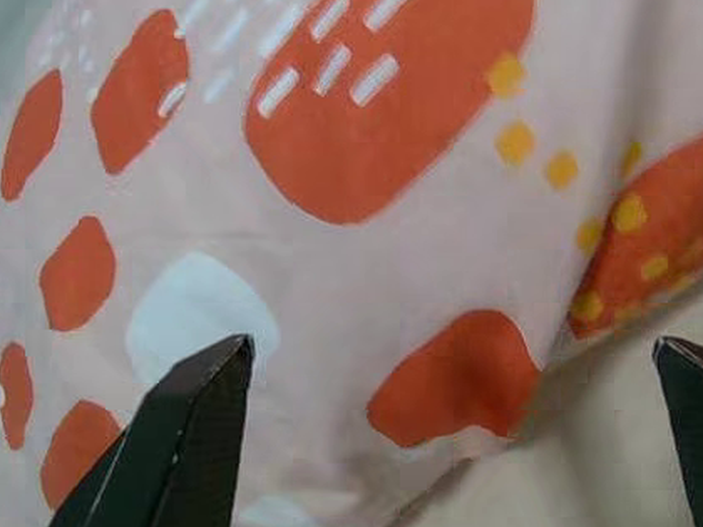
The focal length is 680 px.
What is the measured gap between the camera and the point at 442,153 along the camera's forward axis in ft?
0.510

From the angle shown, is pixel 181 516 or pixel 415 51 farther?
pixel 415 51

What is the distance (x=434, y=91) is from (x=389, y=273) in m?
0.044

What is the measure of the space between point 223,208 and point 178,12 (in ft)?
0.207

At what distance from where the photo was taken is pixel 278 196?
17.1cm

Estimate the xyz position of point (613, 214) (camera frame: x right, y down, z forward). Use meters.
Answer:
(0.067, -0.013, 0.170)

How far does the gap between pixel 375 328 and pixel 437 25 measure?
0.073m

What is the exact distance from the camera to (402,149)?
0.158 m

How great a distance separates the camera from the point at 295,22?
6.75 inches

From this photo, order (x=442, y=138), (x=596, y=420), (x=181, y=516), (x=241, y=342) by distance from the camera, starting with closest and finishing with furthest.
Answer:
1. (x=181, y=516)
2. (x=241, y=342)
3. (x=442, y=138)
4. (x=596, y=420)

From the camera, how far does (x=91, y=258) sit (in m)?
0.212

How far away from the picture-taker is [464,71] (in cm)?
15.2

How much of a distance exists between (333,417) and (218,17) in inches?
4.45

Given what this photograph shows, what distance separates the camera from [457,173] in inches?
6.14

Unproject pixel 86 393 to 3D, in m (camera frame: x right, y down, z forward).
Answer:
(-0.081, 0.040, 0.215)

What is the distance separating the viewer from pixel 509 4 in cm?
14.8

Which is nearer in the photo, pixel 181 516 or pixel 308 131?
pixel 181 516

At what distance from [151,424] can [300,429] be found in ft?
0.349

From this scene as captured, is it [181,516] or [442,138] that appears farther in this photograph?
[442,138]

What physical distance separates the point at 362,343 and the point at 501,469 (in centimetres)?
10.2

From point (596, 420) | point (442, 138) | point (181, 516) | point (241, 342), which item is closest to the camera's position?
point (181, 516)

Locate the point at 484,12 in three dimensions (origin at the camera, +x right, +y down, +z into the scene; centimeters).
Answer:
(3.0, -5.6, 15.0)

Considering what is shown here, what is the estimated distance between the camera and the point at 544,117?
0.152m
